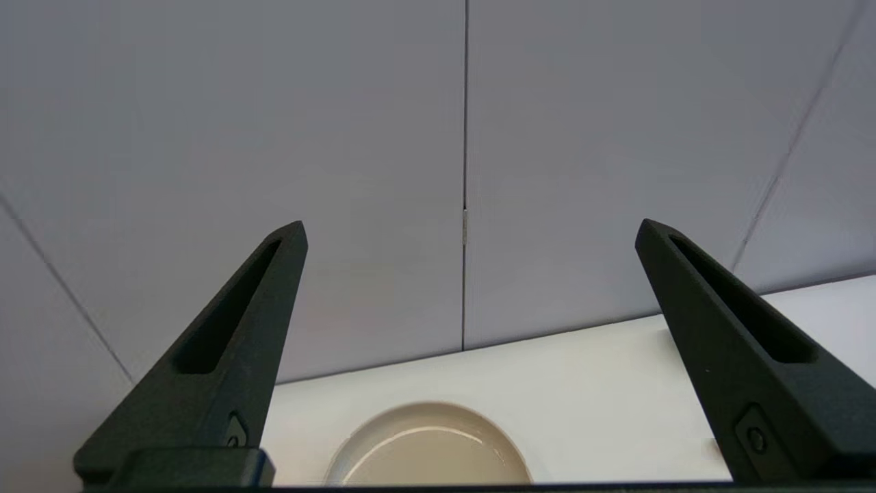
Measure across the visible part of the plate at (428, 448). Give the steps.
Physical size ≈ 18.3 cm
Opposite edges: (342, 444), (511, 442)
Size in pixels = √((511 − 342)² + (444 − 442)²) = 169 px
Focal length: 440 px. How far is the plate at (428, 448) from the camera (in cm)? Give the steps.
Distance from the camera = focal length × physical size / size in pixels = 440 × 18.3 / 169 = 47.6 cm
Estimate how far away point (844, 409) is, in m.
0.066
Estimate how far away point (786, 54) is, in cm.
42.5
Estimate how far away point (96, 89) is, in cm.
32.3
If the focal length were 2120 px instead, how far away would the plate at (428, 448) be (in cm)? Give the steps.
Distance from the camera = focal length × physical size / size in pixels = 2120 × 18.3 / 169 = 229.6 cm
